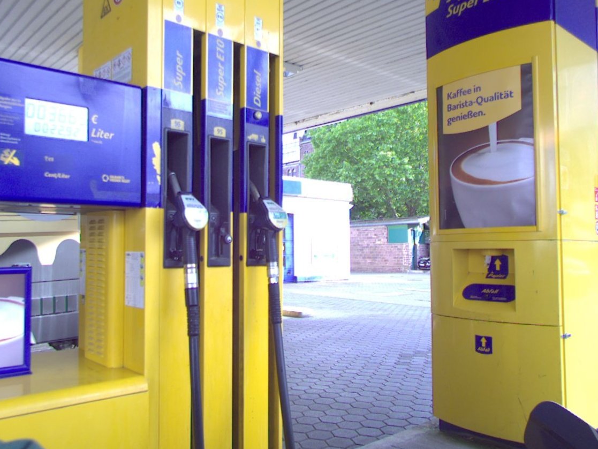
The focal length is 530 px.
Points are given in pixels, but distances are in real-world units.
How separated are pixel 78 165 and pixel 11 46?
0.39 meters

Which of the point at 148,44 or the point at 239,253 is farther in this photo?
the point at 239,253

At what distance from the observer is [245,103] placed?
6.26 ft

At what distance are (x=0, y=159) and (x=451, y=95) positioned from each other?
10.5 feet

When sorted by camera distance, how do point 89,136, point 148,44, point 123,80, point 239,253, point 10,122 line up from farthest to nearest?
point 239,253
point 148,44
point 89,136
point 123,80
point 10,122

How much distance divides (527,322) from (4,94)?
11.5 meters

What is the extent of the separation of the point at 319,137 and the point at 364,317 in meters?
31.9

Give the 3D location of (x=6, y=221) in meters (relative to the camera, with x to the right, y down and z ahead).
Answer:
(-2.71, -0.02, 4.69)

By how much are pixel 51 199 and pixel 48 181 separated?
0.23 m

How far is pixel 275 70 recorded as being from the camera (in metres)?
1.97

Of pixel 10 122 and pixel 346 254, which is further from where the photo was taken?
pixel 346 254

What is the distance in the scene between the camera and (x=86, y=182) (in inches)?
49.5

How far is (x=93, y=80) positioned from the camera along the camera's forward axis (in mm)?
1499

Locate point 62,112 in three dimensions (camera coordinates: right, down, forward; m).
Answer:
(-0.59, -0.27, 1.28)

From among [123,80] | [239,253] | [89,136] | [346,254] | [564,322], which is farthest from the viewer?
[346,254]

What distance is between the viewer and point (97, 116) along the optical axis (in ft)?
4.94

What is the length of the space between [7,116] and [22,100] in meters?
0.05

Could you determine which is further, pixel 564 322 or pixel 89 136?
pixel 564 322

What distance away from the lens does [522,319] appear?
12098 millimetres

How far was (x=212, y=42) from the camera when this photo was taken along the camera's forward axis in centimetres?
151

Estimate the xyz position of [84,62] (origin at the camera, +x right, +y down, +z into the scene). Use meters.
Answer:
(-0.55, -0.40, 1.31)

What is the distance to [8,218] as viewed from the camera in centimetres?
478

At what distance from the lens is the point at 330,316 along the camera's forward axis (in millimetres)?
11030
